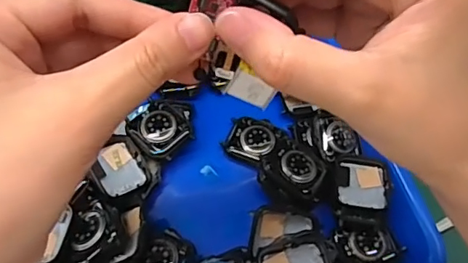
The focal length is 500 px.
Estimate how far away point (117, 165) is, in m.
0.328
